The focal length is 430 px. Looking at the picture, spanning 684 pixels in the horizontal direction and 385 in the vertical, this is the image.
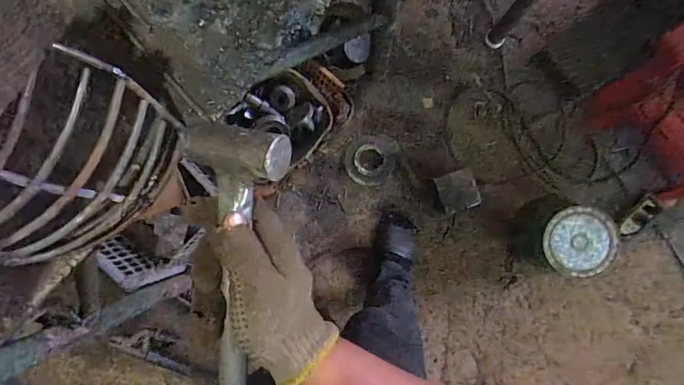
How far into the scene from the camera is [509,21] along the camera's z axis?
3.771 ft

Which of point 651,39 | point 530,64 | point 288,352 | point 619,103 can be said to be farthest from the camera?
point 530,64

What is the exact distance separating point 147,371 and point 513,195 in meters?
1.099

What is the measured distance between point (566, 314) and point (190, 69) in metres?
1.180

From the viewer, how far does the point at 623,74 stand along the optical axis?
98.6cm

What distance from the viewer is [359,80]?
1157 millimetres

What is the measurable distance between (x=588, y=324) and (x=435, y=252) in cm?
44.2

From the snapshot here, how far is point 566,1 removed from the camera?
109.4 cm

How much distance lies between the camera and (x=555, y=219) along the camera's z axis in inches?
39.56

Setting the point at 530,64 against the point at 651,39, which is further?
the point at 530,64

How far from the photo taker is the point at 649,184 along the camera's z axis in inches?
42.30

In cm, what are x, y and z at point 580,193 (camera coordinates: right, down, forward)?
(64.6, 0.4, 118.0)

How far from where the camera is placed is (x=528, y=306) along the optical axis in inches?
45.94

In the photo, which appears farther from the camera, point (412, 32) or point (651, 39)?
point (412, 32)

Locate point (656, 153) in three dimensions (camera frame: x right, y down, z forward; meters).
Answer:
(0.743, -0.092, 1.034)

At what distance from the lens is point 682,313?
1.134 metres

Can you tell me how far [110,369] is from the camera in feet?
3.980

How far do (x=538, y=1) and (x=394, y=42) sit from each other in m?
0.377

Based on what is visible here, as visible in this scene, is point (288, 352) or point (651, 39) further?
point (651, 39)

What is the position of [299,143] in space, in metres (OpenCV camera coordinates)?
(-0.103, -0.118, 1.043)

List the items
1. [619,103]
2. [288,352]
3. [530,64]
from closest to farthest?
[288,352] < [619,103] < [530,64]

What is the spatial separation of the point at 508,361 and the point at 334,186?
0.670m

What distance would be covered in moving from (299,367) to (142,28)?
0.913ft
